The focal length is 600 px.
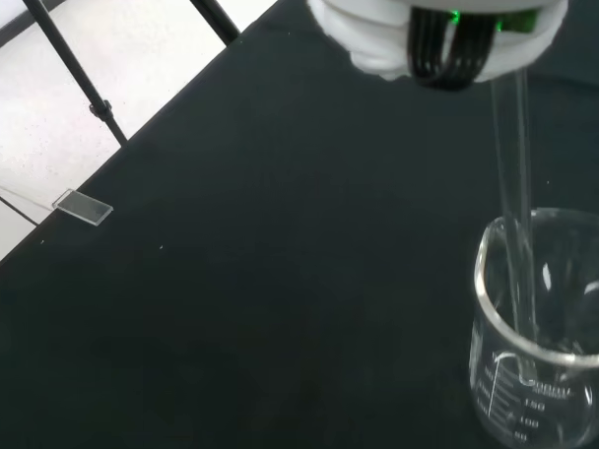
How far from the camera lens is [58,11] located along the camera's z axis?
2.269 meters

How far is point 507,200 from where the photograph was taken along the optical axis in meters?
0.368

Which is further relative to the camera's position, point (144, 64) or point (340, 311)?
point (144, 64)

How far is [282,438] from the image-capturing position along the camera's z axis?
0.302 m

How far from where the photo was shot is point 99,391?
33.7 centimetres

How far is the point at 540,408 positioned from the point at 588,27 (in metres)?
0.353

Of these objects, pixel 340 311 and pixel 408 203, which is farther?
pixel 408 203

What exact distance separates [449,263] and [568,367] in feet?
0.484

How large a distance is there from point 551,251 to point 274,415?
0.157 meters

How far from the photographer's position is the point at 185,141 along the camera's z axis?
466 millimetres

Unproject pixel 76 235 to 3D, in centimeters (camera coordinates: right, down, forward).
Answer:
(-15.4, 0.8, 41.9)

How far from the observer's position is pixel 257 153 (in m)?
0.444

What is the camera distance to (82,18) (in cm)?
220.5

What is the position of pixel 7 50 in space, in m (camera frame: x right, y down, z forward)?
(-1.058, -0.631, 2.211)

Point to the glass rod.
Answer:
(512, 202)

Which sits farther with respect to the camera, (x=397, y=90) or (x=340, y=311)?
(x=397, y=90)

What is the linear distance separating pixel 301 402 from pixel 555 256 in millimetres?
144

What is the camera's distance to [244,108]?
480mm
